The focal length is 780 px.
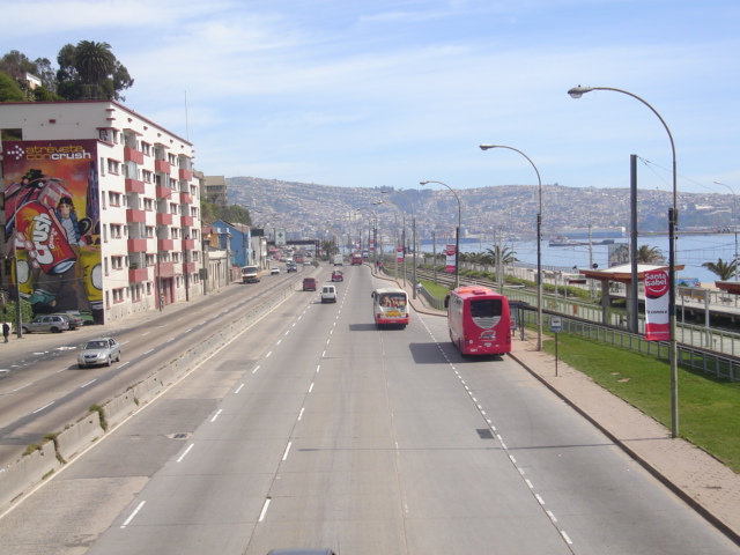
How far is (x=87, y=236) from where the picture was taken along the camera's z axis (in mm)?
61625

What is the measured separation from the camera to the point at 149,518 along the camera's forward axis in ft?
49.9

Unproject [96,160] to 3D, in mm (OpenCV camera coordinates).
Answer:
(-21693, -9310, 61938)

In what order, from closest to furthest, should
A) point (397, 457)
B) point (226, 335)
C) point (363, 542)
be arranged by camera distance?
point (363, 542), point (397, 457), point (226, 335)

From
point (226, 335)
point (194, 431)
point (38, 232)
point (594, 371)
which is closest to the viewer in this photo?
point (194, 431)

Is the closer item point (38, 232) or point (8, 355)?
point (8, 355)

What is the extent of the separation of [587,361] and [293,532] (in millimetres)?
23506

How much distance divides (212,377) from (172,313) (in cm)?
3904

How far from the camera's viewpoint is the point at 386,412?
25.4 metres

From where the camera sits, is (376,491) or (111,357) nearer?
(376,491)

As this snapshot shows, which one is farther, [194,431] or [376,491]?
[194,431]

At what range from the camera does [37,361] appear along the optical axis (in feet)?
138

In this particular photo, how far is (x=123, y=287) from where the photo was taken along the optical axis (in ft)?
222

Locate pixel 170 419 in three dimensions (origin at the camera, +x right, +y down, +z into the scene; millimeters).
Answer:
(-6415, 4555, 25109)

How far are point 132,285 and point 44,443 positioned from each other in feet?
175

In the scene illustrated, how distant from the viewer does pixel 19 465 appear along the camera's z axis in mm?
17281

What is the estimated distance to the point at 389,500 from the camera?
16016 millimetres

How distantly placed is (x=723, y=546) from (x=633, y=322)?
95.9ft

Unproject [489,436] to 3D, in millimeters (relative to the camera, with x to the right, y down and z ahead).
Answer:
(3346, 4445, 21828)

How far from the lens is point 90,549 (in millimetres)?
13609

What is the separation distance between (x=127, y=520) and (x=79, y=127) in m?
59.9

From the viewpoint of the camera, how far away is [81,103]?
67938mm

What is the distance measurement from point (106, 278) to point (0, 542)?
5182 cm
